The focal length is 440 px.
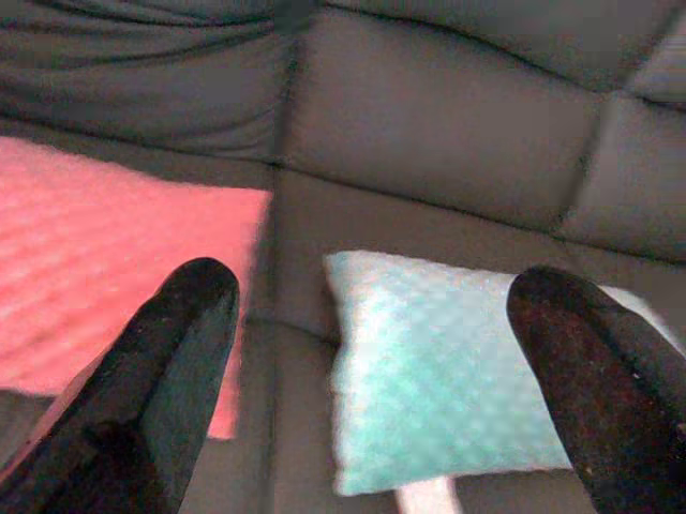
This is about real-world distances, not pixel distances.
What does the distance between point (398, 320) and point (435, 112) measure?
1.256ft

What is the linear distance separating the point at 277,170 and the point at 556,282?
600 mm

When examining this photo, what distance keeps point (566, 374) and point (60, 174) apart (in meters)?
0.404

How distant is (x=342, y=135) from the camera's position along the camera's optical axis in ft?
2.102

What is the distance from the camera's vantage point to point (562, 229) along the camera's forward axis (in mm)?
815

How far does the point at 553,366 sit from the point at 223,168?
0.574 metres

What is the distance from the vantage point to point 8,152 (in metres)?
0.355

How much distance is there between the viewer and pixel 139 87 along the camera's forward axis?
527 mm

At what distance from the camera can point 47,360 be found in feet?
0.944

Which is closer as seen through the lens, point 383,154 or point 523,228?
point 383,154

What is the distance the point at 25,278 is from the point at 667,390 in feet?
1.144

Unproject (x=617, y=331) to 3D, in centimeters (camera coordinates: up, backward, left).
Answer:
(-1.2, -7.2, -4.5)

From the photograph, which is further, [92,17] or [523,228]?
[523,228]

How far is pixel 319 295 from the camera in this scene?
0.502 meters

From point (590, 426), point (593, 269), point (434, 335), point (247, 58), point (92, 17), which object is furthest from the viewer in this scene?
point (593, 269)

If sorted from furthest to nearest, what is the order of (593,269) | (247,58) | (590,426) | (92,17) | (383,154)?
(593,269) → (383,154) → (247,58) → (92,17) → (590,426)

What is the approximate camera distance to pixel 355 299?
426 millimetres

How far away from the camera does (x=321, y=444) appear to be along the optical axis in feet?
1.243

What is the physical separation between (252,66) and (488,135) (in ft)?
1.206

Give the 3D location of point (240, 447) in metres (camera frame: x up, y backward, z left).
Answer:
(-0.158, -0.358, 0.089)

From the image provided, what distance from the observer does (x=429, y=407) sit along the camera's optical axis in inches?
13.78

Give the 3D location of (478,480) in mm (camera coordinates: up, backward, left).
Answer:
(-207, -398, -122)

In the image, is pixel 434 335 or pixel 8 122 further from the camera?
pixel 8 122
